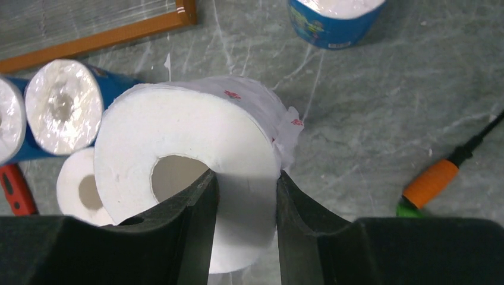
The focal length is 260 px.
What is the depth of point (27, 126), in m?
0.31
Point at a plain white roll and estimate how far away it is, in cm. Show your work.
Position in the image: (13, 115)
Opposite edges: (13, 84), (13, 156)
Size in the image = 156 - 84 = 72 px
Actual size: about 8.8 cm
Distance = focal length * actual size / size in the image = 260 * 8.8 / 72 = 31.8 cm
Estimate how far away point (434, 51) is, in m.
0.30
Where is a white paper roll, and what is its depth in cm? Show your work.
Position in the image: (63, 99)
Opposite edges: (46, 65), (82, 148)
Size in the image = sqrt((82 - 46)^2 + (148 - 65)^2) = 90 px
Actual size: about 10.7 cm
Distance = focal length * actual size / size in the image = 260 * 10.7 / 90 = 30.9 cm
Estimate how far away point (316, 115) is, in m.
0.33
